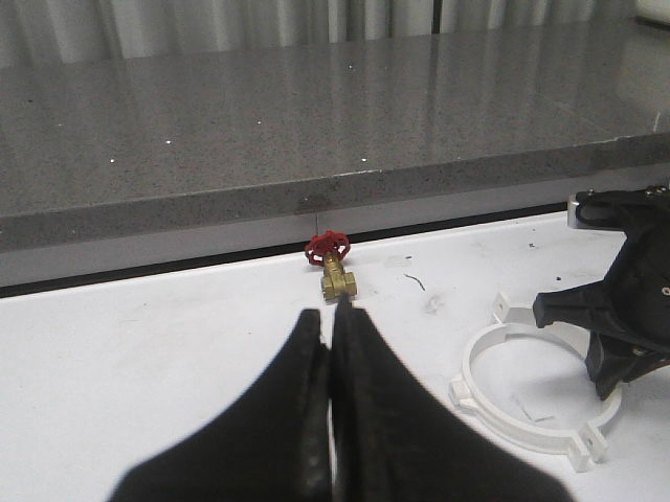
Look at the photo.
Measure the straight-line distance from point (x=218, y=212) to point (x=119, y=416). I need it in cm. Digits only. 22.7
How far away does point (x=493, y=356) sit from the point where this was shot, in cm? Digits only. 46.2
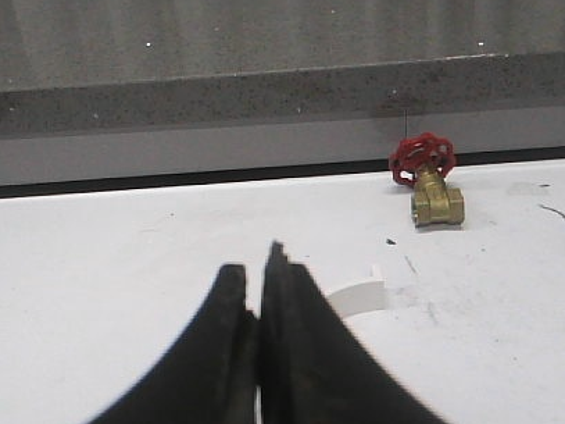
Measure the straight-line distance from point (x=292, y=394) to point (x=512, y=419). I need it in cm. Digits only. 28.9
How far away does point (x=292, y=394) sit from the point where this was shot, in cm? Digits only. 8.2
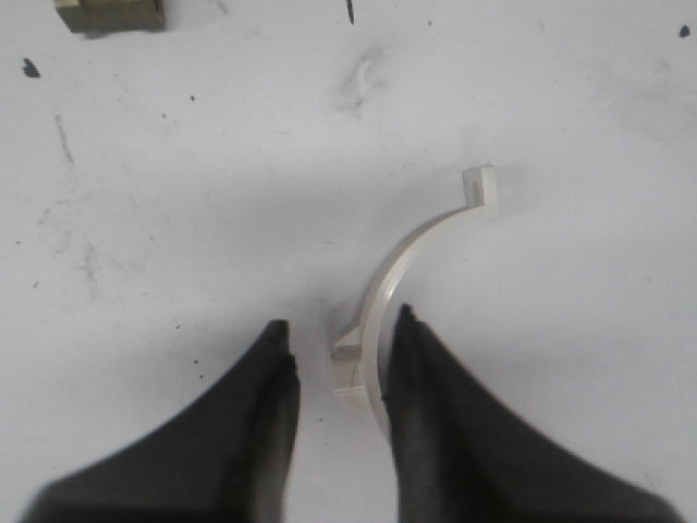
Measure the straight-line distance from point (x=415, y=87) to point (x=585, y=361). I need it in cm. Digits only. 13.7
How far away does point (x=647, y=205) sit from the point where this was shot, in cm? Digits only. 23.4
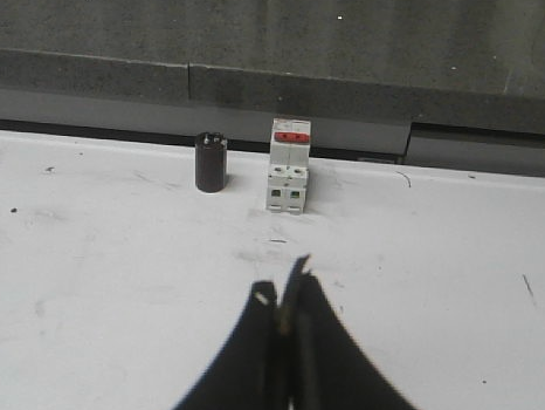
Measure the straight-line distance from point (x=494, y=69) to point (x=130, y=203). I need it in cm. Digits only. 38.7
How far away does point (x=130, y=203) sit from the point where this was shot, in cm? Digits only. 53.1
